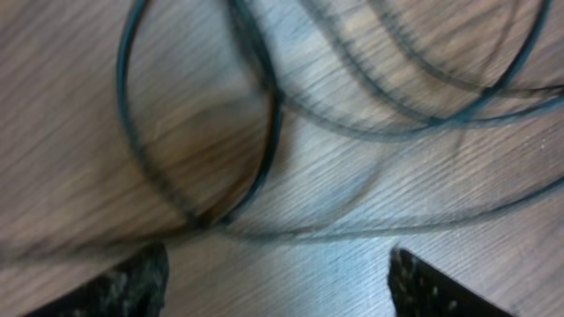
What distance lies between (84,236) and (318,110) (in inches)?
4.98

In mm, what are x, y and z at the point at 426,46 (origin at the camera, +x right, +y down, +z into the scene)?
(68, -53, 134)

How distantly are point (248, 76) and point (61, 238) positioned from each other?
0.384 ft

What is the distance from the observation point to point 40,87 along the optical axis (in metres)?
0.12

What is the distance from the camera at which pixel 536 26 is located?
0.14 metres

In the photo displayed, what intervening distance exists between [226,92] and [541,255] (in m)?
0.20

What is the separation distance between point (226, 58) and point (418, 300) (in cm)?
11.4

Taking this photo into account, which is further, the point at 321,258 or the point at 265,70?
the point at 321,258

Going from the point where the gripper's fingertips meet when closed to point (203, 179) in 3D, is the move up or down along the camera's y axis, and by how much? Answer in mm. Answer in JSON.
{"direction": "up", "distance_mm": 24}

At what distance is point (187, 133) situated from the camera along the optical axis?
0.13 meters

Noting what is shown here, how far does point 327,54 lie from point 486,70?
0.08 meters

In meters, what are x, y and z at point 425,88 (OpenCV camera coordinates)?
(0.069, -0.034, 0.138)

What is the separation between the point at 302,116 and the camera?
0.441ft

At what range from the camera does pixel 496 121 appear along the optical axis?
145 mm

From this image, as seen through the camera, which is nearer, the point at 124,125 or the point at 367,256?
the point at 124,125

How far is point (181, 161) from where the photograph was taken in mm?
133

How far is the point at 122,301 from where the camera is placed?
70 mm

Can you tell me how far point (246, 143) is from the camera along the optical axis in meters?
0.13

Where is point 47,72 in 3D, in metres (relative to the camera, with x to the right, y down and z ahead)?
(-0.100, -0.037, 0.120)

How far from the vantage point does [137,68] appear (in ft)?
0.40

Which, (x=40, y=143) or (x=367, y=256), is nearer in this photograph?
(x=40, y=143)

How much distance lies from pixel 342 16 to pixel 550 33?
10.4 cm

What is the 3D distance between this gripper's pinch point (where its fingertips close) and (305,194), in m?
0.05

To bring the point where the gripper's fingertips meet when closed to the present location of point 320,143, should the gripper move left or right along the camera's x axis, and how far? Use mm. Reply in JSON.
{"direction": "right", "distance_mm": 19}

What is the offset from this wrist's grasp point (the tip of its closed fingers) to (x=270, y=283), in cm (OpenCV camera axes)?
(-0.5, 3.1, 5.5)
